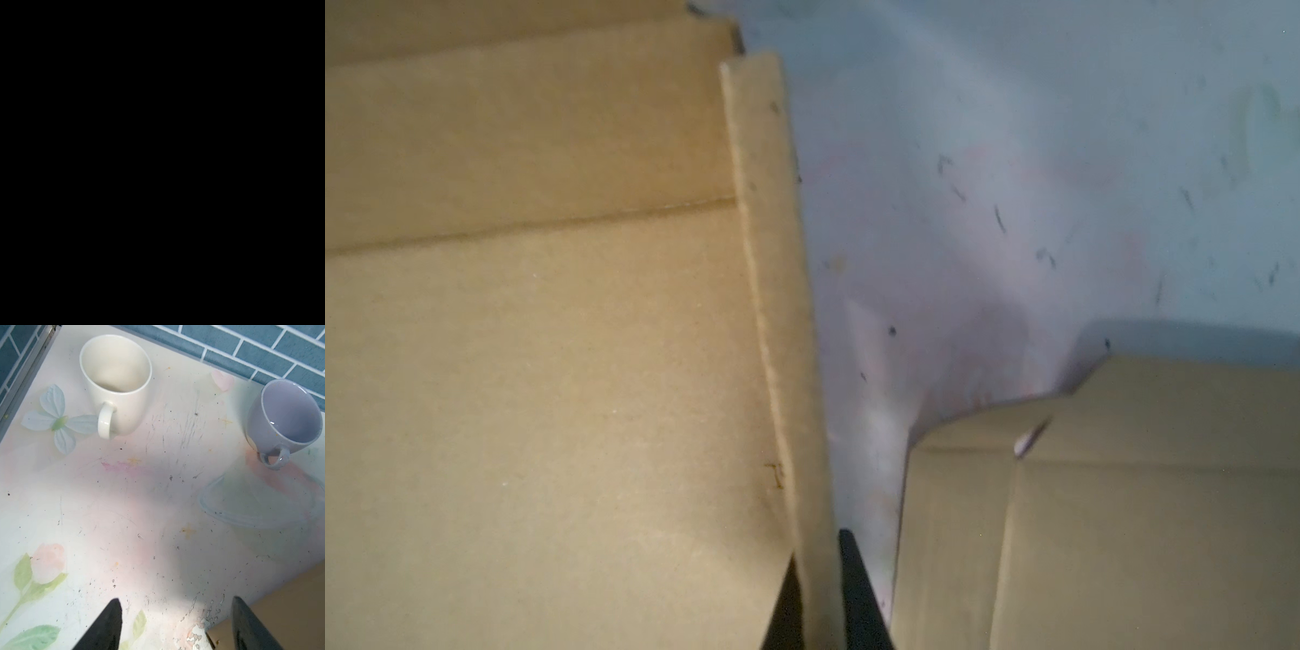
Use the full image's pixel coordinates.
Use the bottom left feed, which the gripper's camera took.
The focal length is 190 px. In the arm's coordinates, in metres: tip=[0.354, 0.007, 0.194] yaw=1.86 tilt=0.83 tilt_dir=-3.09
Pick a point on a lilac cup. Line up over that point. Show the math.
Lilac cup: at (289, 419)
Spot straight below the gripper: (139, 581)
Error right in the image ≈ 0.266 m
Error up in the image ≈ 0.265 m
Image right, in the arm's axes = (cos(yaw), sin(yaw)) = (cos(1.86), sin(1.86)) = (-0.285, 0.958)
Image up, in the arm's axes = (-sin(yaw), cos(yaw)) = (-0.958, -0.285)
Move = error right * image right + error up * image up = 0.266 * (-0.285, 0.958) + 0.265 * (-0.958, -0.285) = (-0.330, 0.179) m
Target = tip + move = (0.354, 0.007) + (-0.330, 0.179) = (0.024, 0.186) m
Distance to move = sqrt((-0.330)^2 + 0.179^2) = 0.375 m
Lined up already (within 0.02 m)? 0.375 >= 0.02, so no
